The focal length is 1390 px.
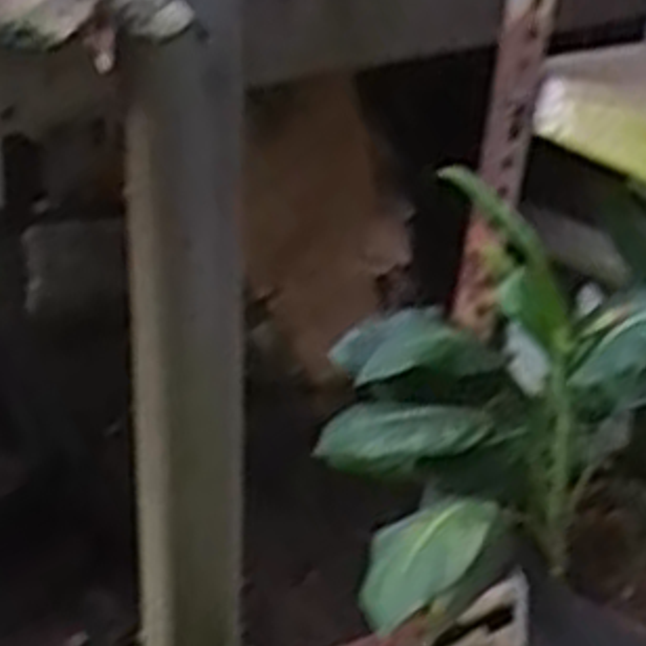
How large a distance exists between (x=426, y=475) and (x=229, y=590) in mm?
320

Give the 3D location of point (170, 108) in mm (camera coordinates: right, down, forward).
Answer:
(-103, -146, 947)

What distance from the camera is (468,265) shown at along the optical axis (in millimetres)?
862

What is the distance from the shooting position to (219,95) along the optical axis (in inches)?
38.00

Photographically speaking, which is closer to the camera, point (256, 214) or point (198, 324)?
point (198, 324)

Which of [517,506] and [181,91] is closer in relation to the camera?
[517,506]

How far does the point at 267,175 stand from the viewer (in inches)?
52.37

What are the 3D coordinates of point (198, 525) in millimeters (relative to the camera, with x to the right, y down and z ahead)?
(-97, 158, 1078)

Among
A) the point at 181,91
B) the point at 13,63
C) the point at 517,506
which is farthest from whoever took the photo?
the point at 181,91

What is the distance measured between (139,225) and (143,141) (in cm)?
6.7

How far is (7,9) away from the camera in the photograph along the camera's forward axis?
2.554 feet

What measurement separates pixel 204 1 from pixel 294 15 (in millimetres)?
75

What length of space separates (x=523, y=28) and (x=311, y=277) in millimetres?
660

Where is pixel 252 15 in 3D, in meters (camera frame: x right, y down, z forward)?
(-0.047, -0.206, 0.943)

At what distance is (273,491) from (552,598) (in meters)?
0.593

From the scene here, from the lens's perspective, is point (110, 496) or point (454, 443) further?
point (110, 496)

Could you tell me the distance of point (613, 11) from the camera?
123.0cm

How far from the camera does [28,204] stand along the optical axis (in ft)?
7.516

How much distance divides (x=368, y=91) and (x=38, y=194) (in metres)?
1.109

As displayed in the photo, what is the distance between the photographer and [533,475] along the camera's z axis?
846mm

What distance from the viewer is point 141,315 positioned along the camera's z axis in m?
1.009

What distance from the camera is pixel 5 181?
7.284ft

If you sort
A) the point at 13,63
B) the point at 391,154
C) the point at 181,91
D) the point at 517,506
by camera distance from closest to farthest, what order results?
1. the point at 13,63
2. the point at 517,506
3. the point at 181,91
4. the point at 391,154
